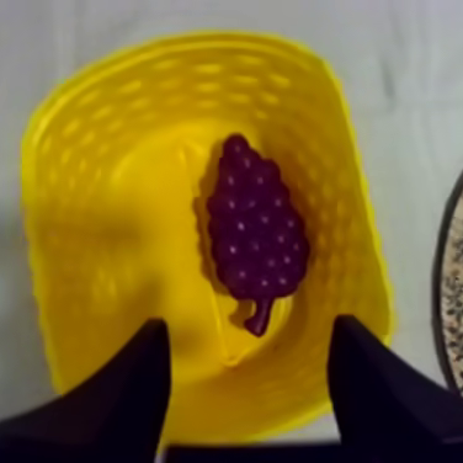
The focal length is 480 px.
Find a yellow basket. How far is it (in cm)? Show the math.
Pixel: (72, 112)
Edge pixels: (33, 278), (370, 203)
Size in pixels = √((370 − 33)² + (278 − 203)²) = 345 px
Physical size ≈ 18.9 cm
Depth = focal length × physical size ÷ size in pixels = 480 × 18.9 ÷ 345 = 26.3 cm
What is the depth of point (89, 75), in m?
0.262
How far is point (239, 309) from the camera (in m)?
0.353
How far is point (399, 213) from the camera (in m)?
0.362
